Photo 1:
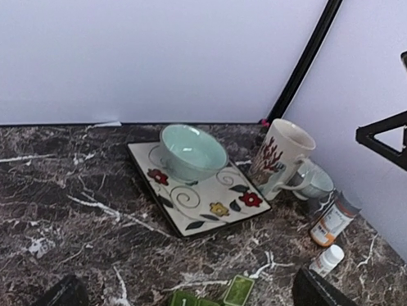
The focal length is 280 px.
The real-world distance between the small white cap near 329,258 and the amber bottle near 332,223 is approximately 8.4 cm.
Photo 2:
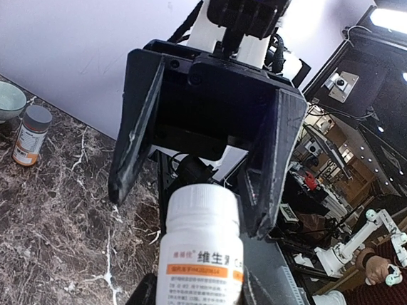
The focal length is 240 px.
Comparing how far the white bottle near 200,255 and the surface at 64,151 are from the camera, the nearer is the white bottle near 200,255.
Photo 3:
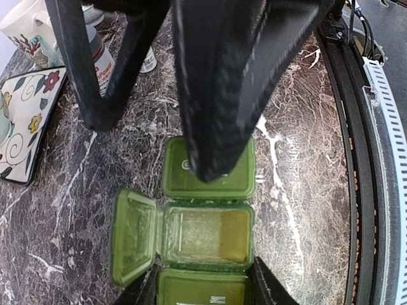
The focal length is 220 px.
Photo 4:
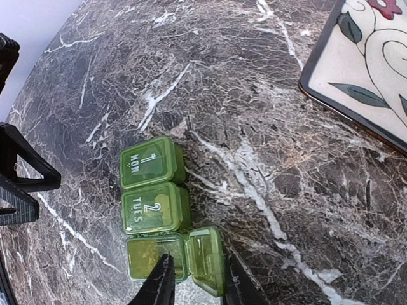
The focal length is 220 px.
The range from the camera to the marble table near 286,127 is 12.6 cm.
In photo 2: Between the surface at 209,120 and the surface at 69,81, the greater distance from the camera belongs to the surface at 69,81.
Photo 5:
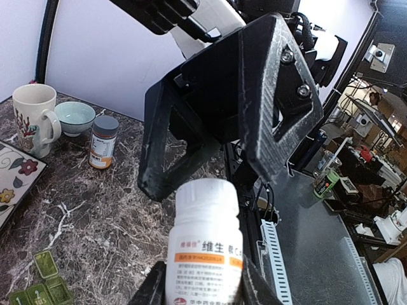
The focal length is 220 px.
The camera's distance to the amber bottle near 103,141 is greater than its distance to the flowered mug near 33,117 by 8.3 cm.
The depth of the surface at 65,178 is 38.2 cm.
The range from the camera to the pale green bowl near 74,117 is 49.8 cm.
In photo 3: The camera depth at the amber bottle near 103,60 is 21.7 cm.
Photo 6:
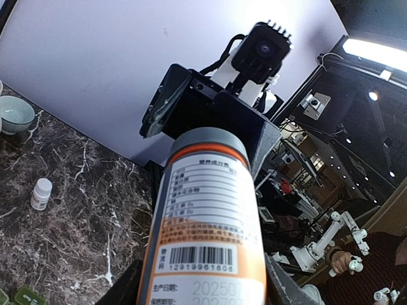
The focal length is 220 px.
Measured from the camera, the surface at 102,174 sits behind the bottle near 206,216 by 45.9 cm.
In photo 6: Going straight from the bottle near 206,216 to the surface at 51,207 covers 39.9 cm.
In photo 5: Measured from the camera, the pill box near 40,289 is 19.4 cm away.
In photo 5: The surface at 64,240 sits 28.8 cm from the camera.
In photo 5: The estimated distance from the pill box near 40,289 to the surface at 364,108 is 103.9 cm.
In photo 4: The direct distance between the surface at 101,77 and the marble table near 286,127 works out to 21.0 cm.
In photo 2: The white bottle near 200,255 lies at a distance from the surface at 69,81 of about 70.4 cm.
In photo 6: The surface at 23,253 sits 23.7 cm from the camera.
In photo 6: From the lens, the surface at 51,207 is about 34.6 cm away.
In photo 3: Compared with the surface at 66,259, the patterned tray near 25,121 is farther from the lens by 7.0 cm.
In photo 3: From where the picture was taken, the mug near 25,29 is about 22.0 cm away.
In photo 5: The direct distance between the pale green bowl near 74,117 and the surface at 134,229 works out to 33.3 cm.
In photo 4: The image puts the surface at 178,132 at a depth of 15.9 cm.
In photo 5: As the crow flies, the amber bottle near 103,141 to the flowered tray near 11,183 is 20.6 cm.
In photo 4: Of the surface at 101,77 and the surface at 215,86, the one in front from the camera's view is the surface at 215,86.
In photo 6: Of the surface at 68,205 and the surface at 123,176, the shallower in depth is the surface at 68,205.
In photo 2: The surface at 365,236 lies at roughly 83.4 cm from the camera.
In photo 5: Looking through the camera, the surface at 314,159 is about 89.3 cm away.
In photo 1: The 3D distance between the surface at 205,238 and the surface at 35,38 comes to 41.3 cm.
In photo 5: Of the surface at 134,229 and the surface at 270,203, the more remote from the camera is the surface at 270,203.
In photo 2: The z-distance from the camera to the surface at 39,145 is 36.7 cm.
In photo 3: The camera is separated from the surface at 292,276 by 19.2 cm.
